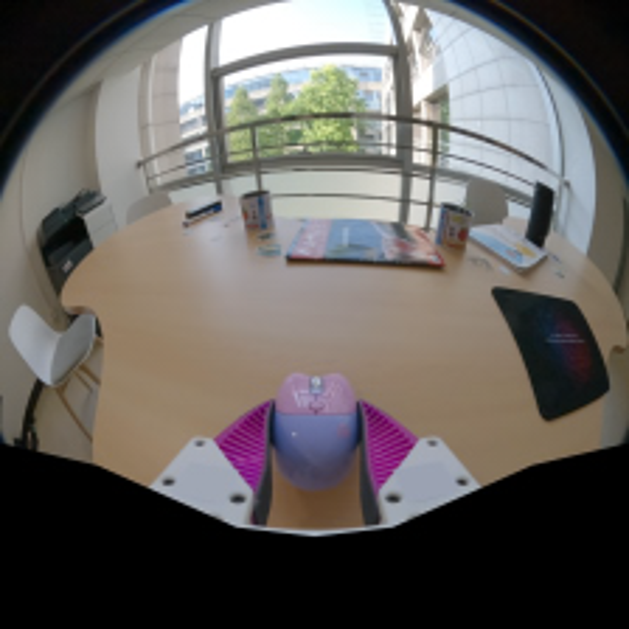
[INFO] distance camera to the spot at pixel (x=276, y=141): 149 cm
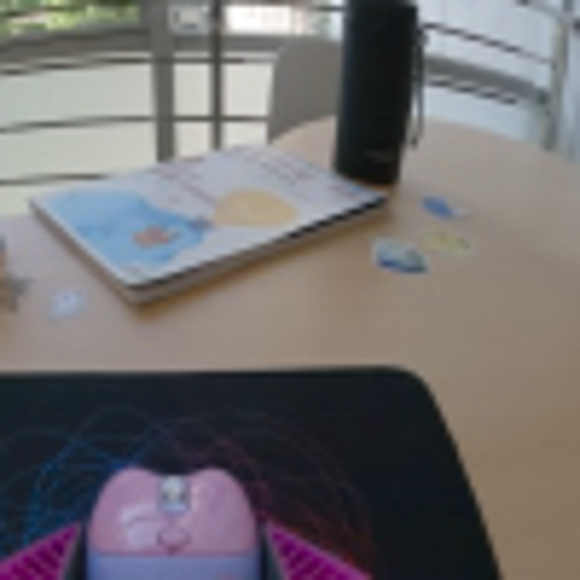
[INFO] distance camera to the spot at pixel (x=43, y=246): 38 cm
